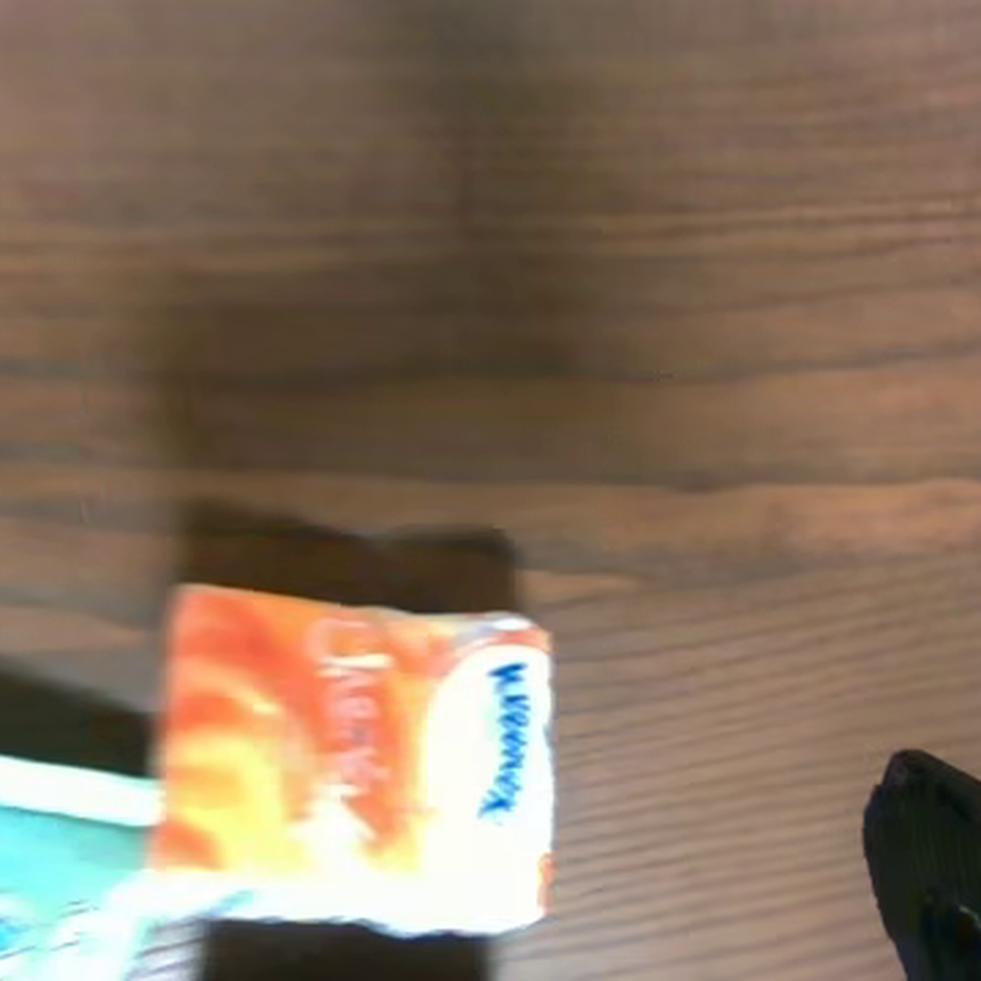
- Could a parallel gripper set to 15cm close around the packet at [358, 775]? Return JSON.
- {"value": true}
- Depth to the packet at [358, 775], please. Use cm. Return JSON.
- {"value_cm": 15}
